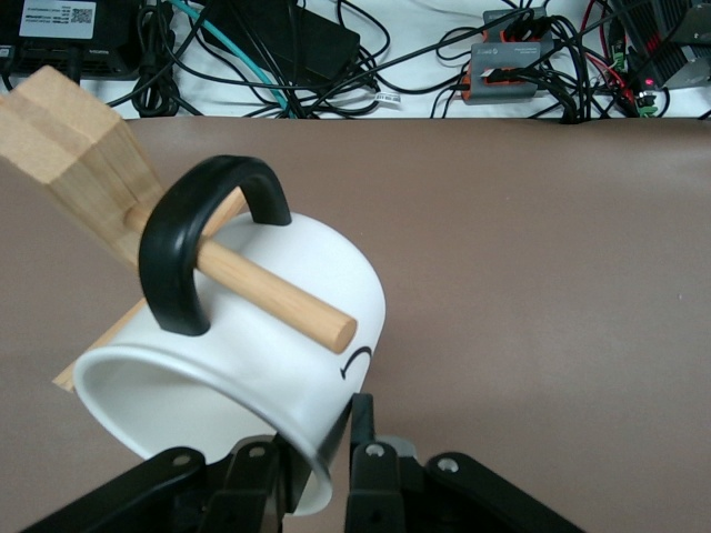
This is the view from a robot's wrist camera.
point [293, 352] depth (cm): 12.9
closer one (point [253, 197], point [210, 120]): point [253, 197]
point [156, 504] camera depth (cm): 9.7
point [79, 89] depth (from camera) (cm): 10.8
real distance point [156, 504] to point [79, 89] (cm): 10.3
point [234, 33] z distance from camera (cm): 49.6
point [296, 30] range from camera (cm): 49.6
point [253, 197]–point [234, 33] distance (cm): 44.8
